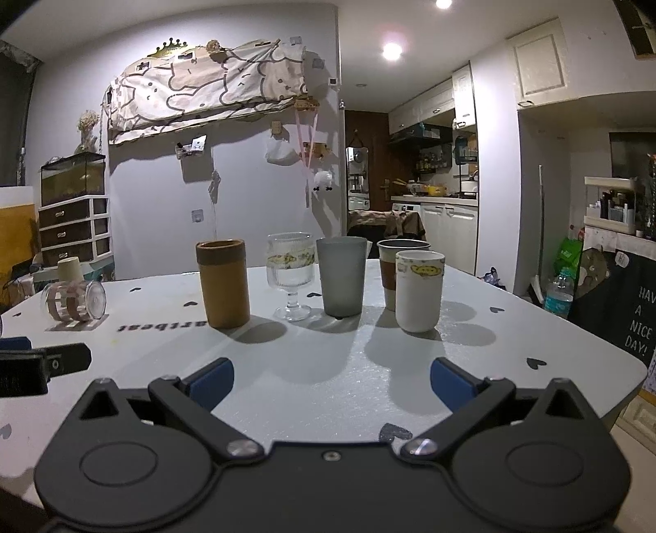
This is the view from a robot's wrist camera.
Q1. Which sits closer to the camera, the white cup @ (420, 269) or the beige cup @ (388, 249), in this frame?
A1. Out of the white cup @ (420, 269) and the beige cup @ (388, 249), closest to the camera is the white cup.

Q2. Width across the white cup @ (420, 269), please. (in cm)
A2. The span of the white cup @ (420, 269) from edge to edge is 5.9 cm.

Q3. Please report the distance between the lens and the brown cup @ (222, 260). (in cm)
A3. The range from the camera to the brown cup @ (222, 260) is 38.9 cm.

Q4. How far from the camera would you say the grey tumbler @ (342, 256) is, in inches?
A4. The range from the camera to the grey tumbler @ (342, 256) is 16.7 in.

